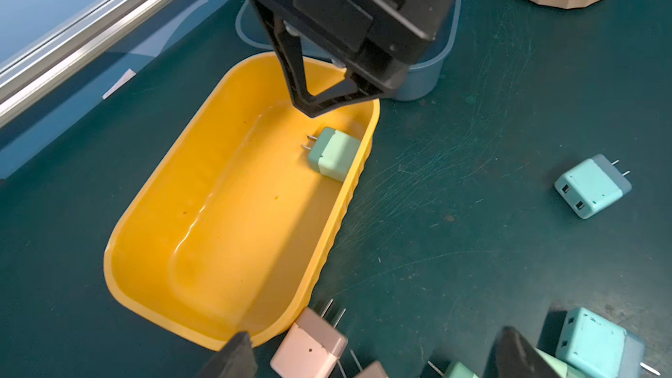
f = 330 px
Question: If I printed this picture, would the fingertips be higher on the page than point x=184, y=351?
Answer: Yes.

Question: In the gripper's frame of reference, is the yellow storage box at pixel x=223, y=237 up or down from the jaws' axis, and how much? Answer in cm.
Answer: Move 11.8 centimetres down.

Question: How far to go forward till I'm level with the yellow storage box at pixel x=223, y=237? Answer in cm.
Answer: 16.6 centimetres or so.

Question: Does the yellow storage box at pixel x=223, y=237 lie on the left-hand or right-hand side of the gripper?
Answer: Easy: left.

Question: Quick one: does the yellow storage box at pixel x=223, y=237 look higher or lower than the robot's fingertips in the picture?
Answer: The yellow storage box at pixel x=223, y=237 is higher in the picture.

